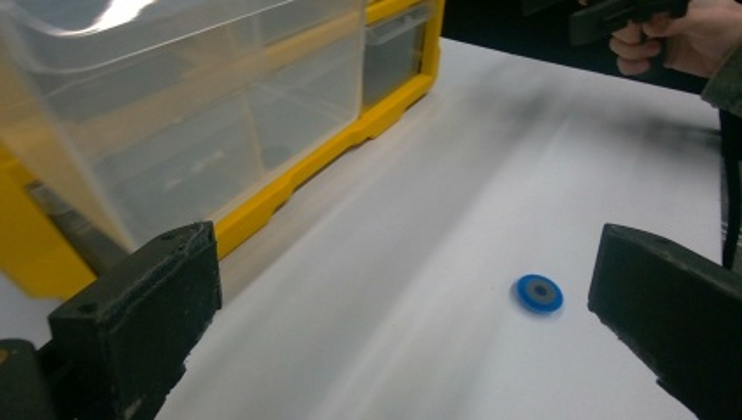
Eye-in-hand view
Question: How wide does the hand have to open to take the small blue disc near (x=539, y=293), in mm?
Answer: 27 millimetres or so.

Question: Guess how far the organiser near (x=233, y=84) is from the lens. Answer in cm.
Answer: 21.9 centimetres or so.

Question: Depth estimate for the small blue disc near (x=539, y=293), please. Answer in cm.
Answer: Maybe 24.9 centimetres.

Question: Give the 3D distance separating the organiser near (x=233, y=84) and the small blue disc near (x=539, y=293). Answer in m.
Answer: About 0.231 metres, straight-line.

